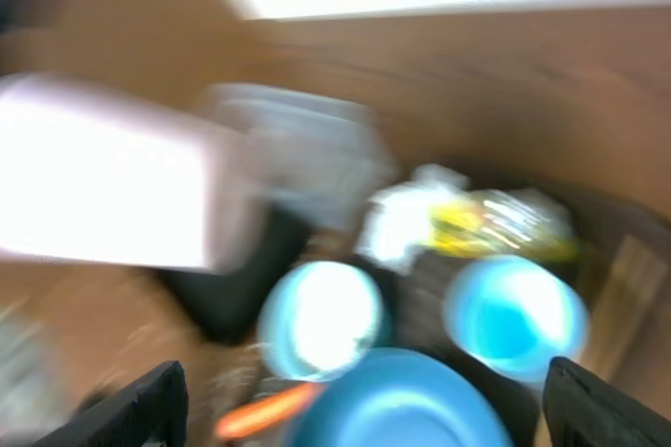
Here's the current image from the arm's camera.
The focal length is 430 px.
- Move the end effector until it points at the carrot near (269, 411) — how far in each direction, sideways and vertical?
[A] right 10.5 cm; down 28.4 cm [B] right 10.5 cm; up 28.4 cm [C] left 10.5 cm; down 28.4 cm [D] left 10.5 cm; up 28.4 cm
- C
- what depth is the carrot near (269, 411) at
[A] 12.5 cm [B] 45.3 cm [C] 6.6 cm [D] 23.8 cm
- B
